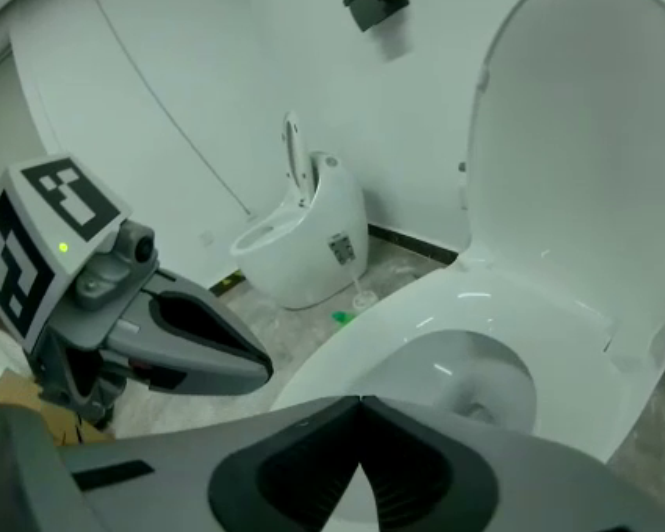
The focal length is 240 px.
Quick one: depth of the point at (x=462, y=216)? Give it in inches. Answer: Roughly 31.8 inches.
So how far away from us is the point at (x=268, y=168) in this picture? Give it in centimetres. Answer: Roughly 159.4 centimetres.
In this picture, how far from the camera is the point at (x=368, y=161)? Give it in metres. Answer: Roughly 1.146 metres.
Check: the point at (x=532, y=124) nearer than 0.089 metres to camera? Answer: No.
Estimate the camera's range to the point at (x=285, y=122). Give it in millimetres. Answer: Roughly 994 millimetres.
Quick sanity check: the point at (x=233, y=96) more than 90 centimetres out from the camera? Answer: Yes.
